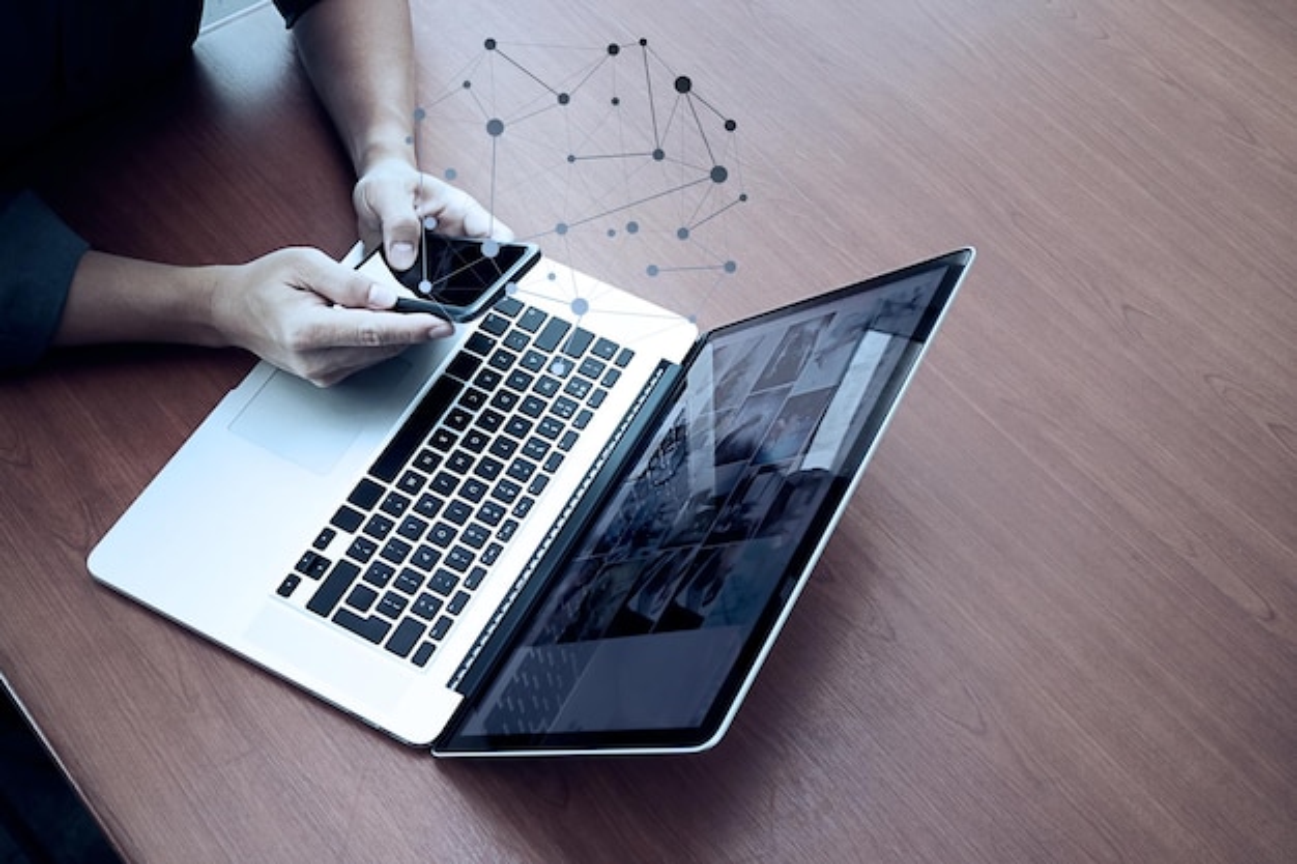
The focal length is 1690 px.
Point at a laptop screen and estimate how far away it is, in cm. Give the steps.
Pixel: (711, 529)
Edge pixels: (537, 749), (956, 255)
Span in the image = √((956 − 537)² + (749 − 255)²) = 648 px
Real span ≈ 35.1 cm
Depth = focal length × real span ÷ span in the image = 1690 × 35.1 ÷ 648 = 91.5 cm
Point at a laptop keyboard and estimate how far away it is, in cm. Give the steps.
Pixel: (456, 479)
Edge pixels: (349, 628), (572, 326)
Span in the image = √((572 − 349)² + (628 − 326)²) = 375 px
Real span ≈ 22.0 cm
Depth = focal length × real span ÷ span in the image = 1690 × 22.0 ÷ 375 = 99.1 cm
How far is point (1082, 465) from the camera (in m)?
1.043
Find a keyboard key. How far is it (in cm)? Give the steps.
Pixel: (415, 429)
Edge pixels: (357, 506), (454, 380)
Span in the image = √((454 − 357)² + (506 − 380)²) = 159 px
Real span ≈ 9.5 cm
Depth = focal length × real span ÷ span in the image = 1690 × 9.5 ÷ 159 = 101.0 cm
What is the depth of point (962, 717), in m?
0.970
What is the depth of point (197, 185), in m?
1.071
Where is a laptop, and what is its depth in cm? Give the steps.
Pixel: (537, 510)
Edge pixels: (96, 579), (885, 423)
Span in the image = √((885 − 96)² + (579 − 423)²) = 804 px
Real span ≈ 45.3 cm
Depth = focal length × real span ÷ span in the image = 1690 × 45.3 ÷ 804 = 95.2 cm
